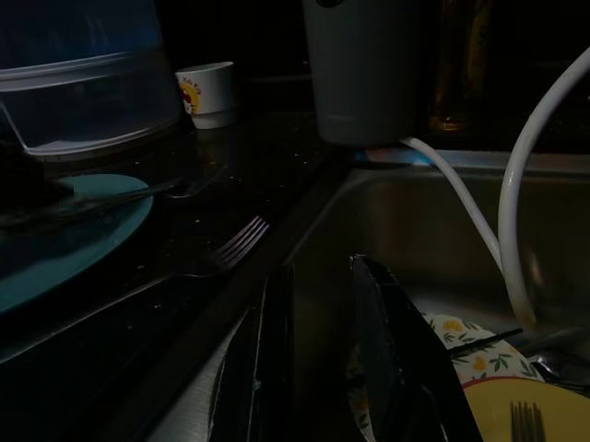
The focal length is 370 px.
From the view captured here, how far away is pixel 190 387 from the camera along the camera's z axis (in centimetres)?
19.3

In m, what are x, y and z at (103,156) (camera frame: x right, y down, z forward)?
(-0.257, -0.078, 0.497)

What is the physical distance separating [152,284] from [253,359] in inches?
6.77

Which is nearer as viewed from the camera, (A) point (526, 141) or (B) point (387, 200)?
(A) point (526, 141)

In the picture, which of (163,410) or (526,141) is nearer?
(163,410)

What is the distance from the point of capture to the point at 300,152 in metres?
0.404

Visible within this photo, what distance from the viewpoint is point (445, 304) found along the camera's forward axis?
405 millimetres

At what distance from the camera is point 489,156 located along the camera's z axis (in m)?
0.365

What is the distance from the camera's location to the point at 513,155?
251 mm

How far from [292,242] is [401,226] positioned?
14.1 centimetres

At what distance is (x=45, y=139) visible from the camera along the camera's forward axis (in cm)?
50.1

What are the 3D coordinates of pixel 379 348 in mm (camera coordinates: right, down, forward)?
(18, 28, 76)

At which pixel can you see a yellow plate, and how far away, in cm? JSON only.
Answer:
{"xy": [516, 410], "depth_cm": 30.2}

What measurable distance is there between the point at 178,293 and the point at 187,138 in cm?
34.4

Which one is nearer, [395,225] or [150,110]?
[395,225]

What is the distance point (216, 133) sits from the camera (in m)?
0.515

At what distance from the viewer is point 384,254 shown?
1.300ft

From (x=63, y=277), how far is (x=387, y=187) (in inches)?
11.62
